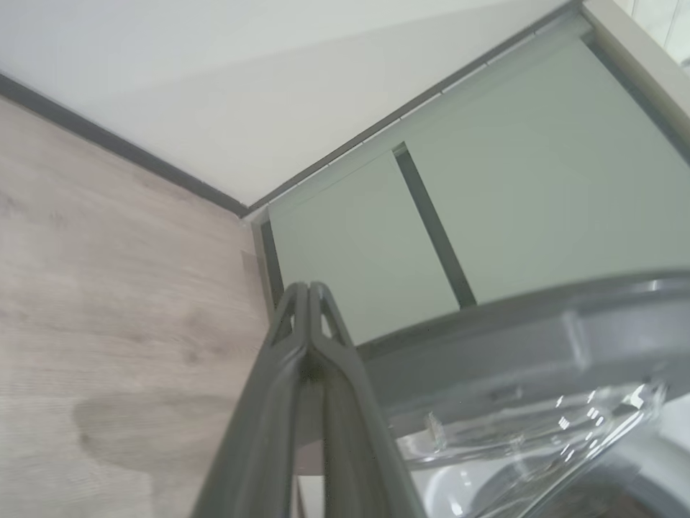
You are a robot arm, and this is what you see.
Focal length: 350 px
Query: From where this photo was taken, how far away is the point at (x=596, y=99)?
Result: Somewhere near 68.0 cm.
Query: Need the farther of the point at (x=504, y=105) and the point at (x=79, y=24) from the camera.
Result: The point at (x=504, y=105), by depth.
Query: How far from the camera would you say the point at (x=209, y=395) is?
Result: It's 67.7 cm away.
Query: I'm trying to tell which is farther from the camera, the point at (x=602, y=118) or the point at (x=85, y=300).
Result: The point at (x=602, y=118), I'd say.
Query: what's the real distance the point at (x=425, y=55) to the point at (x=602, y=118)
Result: It comes to 35.8 cm.
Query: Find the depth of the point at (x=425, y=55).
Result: 76.4 cm.
